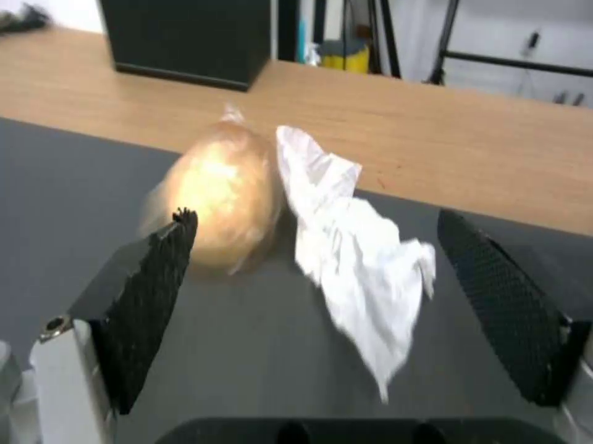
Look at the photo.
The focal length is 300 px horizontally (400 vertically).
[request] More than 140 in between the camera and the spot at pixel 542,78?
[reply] No
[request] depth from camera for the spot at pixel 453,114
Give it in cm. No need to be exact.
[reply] Estimated at 39 cm.
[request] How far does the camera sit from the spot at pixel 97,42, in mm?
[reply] Close to 488 mm.
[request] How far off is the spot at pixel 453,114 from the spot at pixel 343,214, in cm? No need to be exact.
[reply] Looks like 28 cm.
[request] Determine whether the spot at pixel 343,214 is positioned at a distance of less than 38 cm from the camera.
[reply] Yes
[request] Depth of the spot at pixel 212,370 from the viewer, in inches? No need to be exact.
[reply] Around 7 in.
